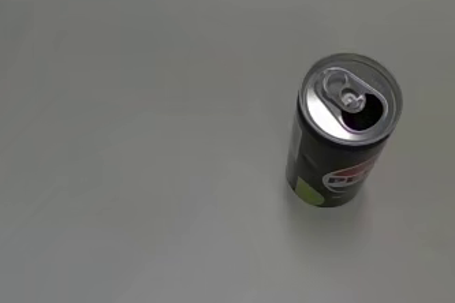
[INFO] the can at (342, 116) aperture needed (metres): 0.047
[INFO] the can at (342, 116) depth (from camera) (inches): 10.4
